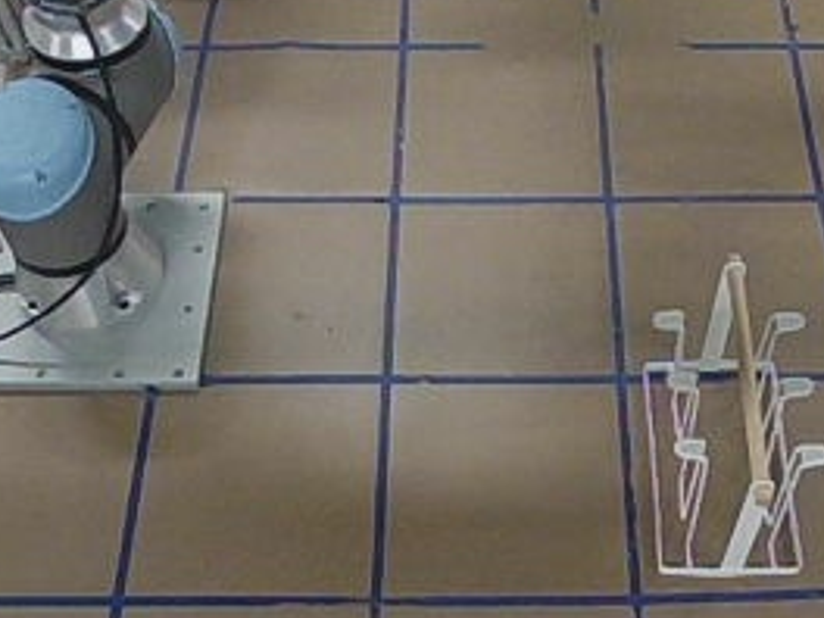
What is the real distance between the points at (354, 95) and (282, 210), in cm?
19.1
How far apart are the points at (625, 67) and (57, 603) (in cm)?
88.8
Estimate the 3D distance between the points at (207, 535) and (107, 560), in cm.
9.4
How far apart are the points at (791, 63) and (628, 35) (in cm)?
20.0
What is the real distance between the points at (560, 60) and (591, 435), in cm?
52.5
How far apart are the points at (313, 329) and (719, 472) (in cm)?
44.5
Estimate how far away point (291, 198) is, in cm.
130.0
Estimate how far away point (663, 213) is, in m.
1.287
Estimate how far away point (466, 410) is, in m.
1.161
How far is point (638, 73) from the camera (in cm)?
139.7
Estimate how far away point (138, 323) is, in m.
1.195
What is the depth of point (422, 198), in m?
1.301
